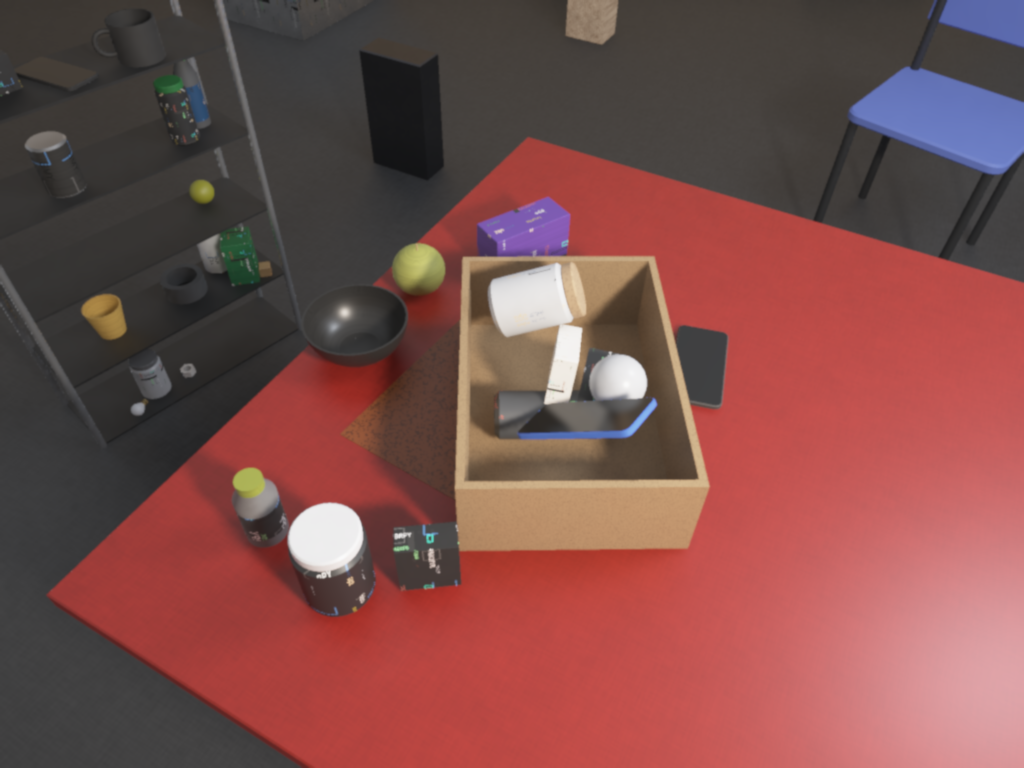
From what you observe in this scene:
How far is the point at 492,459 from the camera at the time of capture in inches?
37.48

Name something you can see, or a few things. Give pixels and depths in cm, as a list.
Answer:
- ball (617,379): 87.7 cm
- phone (588,419): 84.7 cm

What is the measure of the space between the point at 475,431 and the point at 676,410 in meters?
0.26

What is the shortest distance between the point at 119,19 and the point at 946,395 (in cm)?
161.8

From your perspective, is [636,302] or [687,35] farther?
[687,35]

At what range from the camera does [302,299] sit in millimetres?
2279

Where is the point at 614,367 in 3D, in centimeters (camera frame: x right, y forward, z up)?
(11.8, 88.3, 1.9)

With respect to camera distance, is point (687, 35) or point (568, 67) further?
point (687, 35)

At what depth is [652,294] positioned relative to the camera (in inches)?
39.98

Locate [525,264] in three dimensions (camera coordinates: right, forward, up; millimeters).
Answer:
(18, 1039, 162)

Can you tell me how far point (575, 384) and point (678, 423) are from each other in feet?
0.65

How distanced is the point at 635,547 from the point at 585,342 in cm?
33.5

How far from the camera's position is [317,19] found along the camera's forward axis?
3.50 metres

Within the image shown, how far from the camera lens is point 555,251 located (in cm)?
121.4

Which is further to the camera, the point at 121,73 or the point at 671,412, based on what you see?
the point at 121,73

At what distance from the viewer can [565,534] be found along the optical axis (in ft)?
2.78

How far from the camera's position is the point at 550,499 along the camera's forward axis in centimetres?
79.7

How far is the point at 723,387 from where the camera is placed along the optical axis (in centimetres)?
103.8
